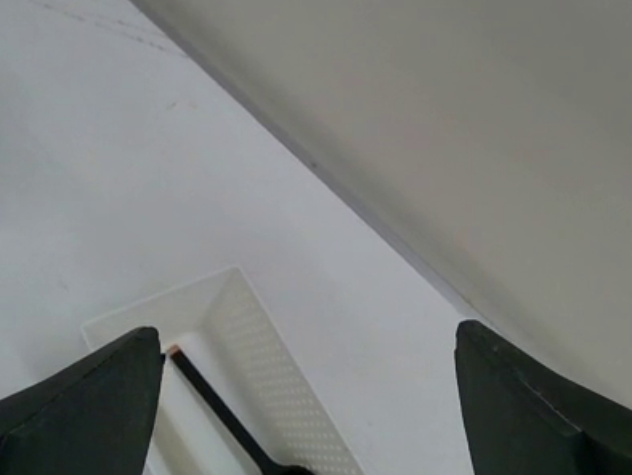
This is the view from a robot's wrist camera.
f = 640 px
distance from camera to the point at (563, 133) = 50 cm.
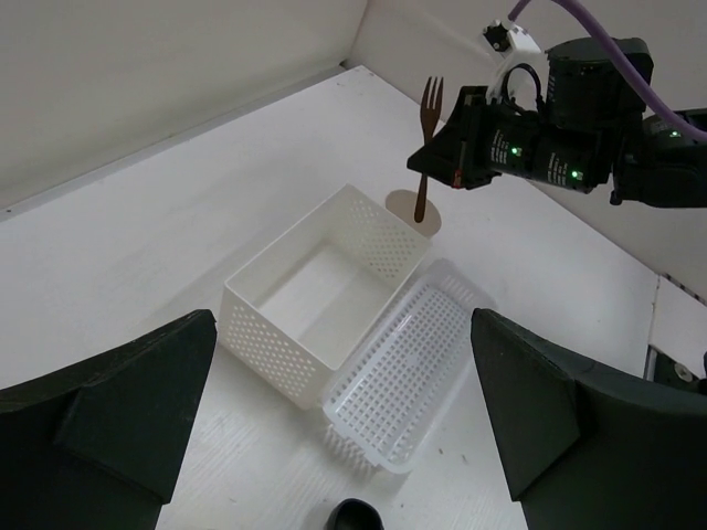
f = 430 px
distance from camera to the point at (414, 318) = 53 cm.
